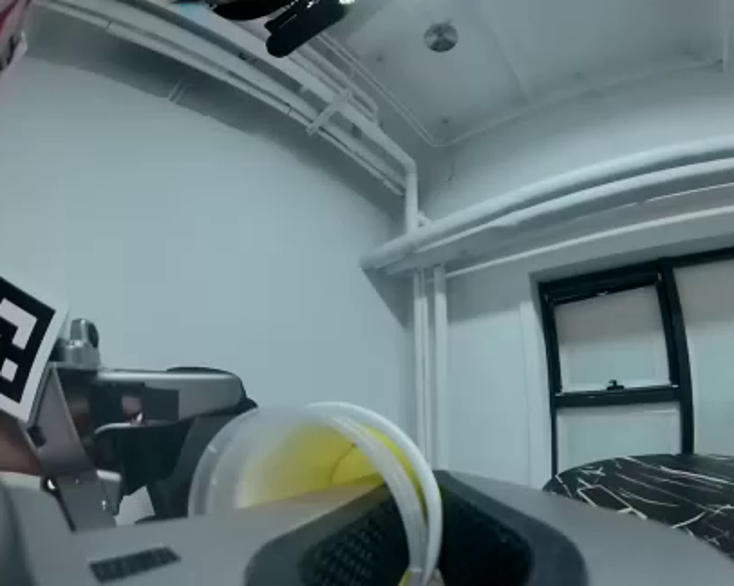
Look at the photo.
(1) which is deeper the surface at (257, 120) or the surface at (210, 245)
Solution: the surface at (257, 120)
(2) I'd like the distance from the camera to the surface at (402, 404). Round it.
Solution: 2.1 meters
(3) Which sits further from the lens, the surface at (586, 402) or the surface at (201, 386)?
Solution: the surface at (586, 402)
